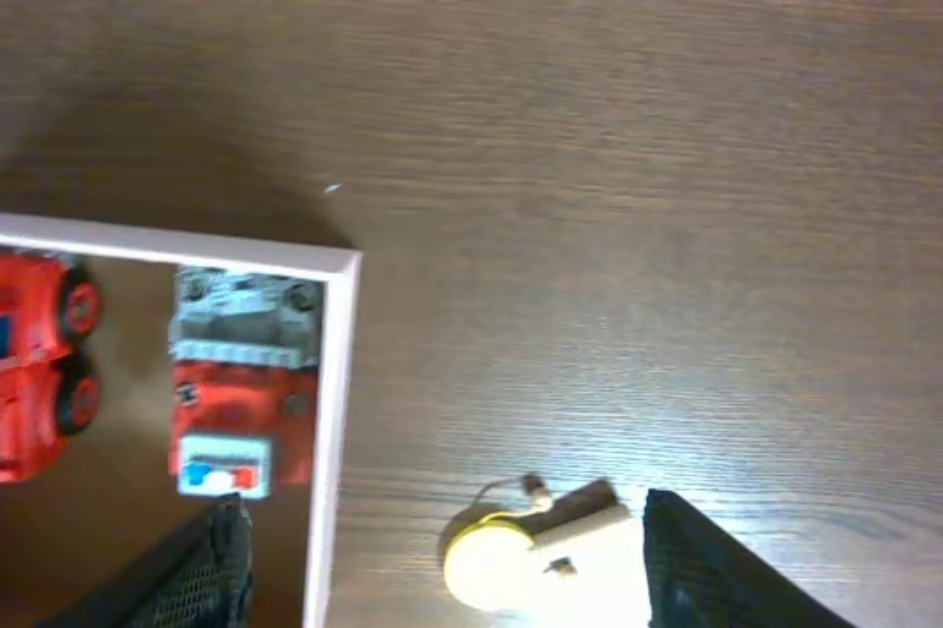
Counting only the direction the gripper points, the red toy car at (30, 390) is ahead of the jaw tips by 4.8 in.
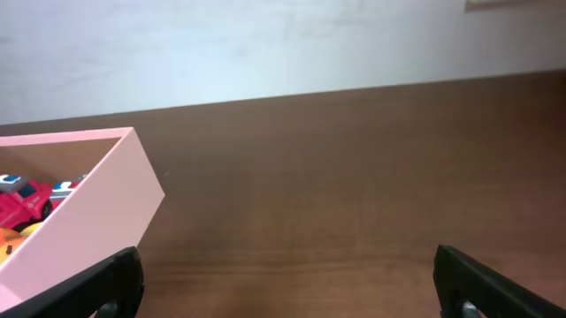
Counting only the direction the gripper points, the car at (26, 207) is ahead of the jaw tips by 7.7 in.
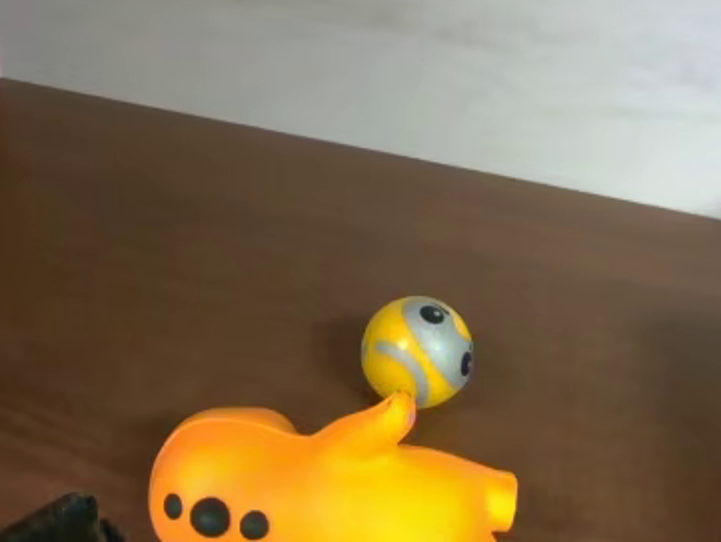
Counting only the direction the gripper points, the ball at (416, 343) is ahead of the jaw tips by 7.7 in.
